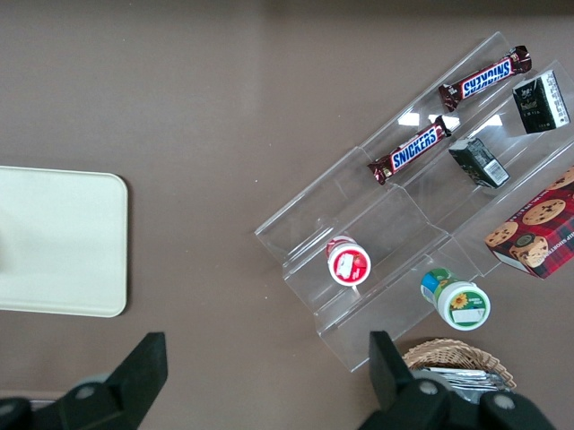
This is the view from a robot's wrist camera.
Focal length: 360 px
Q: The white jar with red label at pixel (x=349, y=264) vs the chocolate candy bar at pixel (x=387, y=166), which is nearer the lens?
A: white jar with red label
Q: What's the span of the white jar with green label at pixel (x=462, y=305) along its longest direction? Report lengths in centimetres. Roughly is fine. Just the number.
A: 8
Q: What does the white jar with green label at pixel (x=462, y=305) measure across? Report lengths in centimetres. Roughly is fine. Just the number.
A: 5
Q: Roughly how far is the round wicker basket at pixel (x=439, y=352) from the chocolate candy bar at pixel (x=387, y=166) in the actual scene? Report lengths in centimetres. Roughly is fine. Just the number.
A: 33
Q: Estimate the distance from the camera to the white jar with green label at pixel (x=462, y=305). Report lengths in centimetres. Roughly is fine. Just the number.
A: 37
